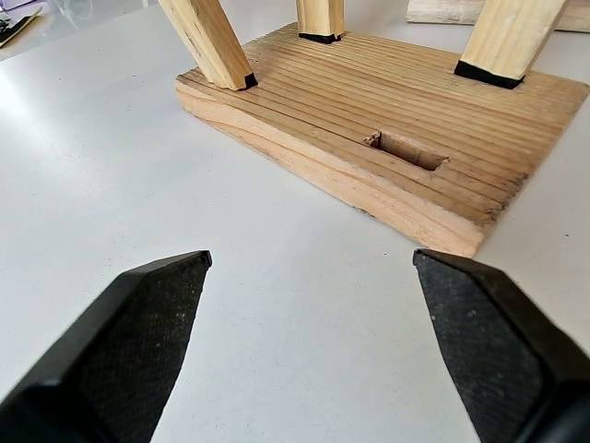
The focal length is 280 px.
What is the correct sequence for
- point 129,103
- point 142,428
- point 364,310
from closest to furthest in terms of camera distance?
point 142,428, point 364,310, point 129,103

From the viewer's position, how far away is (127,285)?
6.4 cm

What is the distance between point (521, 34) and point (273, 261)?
0.592 feet

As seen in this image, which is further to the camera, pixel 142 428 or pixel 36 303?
pixel 36 303

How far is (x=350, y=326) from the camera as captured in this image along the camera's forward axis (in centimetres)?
11.9

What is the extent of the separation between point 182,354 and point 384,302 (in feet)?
0.275

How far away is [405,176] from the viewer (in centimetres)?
12.9

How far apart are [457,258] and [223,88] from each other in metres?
0.195

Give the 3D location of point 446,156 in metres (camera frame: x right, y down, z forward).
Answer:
(0.070, -0.040, 0.136)

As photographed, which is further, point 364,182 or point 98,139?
point 98,139

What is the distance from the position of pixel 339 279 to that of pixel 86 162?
213 mm

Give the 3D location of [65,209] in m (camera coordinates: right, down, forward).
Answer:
(-0.153, -0.019, 0.181)

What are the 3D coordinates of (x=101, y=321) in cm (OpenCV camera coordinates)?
(-4.0, 1.6, 5.5)

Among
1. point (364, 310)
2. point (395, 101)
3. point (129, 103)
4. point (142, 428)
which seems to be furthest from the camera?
point (129, 103)

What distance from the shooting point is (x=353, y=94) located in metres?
0.181

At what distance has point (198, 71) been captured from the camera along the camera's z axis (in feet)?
0.726

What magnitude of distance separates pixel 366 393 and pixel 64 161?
0.264 m

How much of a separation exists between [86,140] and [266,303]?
0.728 feet

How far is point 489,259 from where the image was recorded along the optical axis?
0.131 meters

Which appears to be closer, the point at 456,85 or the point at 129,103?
the point at 456,85

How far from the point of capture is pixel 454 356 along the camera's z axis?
0.074 m

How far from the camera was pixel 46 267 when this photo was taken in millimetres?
154

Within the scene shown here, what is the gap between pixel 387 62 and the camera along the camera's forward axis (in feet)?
0.672
